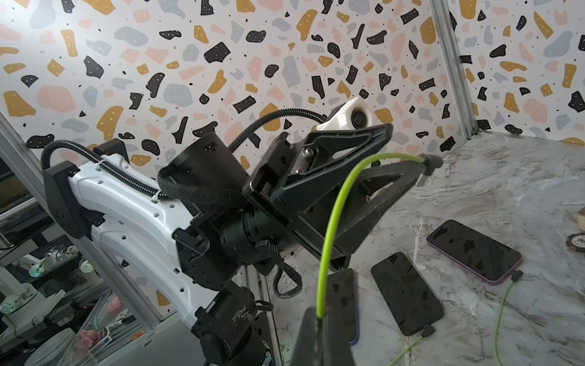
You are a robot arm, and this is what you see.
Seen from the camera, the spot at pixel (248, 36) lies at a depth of 0.676m.
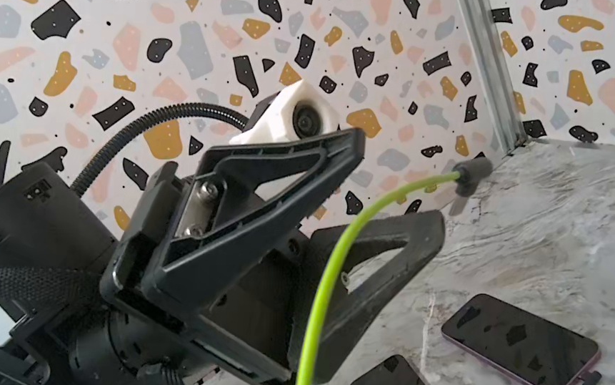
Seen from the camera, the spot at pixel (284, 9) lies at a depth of 0.737m.
